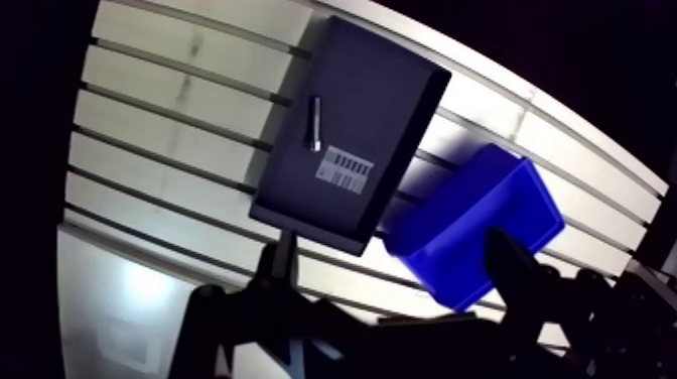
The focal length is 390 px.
Prompt: How wide should I open the fingers to get around the white barcode label? (Unit: centimetres) Reply in plain English.
Response: The white barcode label is roughly 3.5 cm across.

Prompt: length the white barcode label please
(Unit: centimetres) Reply in plain English.
Response: Physically, the white barcode label is about 5.2 cm in length.

Prompt: For my depth test, please say which of the dark rectangular tray and the blue bin is the farther object. Reply in plain English.
Response: Between the dark rectangular tray and the blue bin, the object deeper in the scene is the blue bin.

